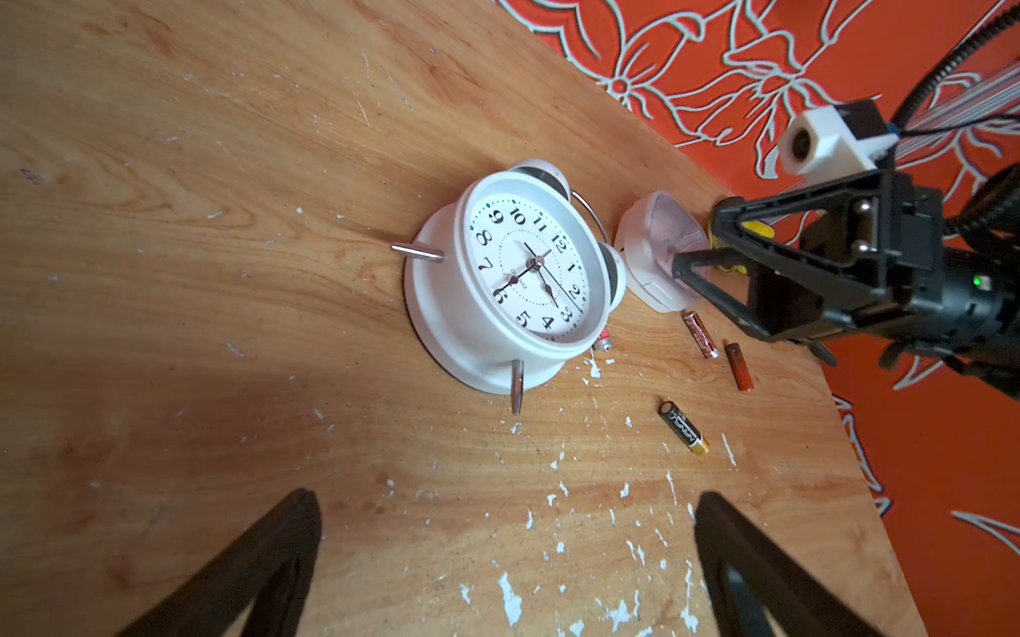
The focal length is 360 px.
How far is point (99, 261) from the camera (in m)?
0.128
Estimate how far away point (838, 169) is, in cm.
23.9
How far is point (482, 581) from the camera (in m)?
0.165
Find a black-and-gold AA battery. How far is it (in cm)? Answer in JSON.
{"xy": [685, 430], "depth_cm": 28.2}
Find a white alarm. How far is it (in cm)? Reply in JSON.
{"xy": [511, 295], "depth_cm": 18.2}
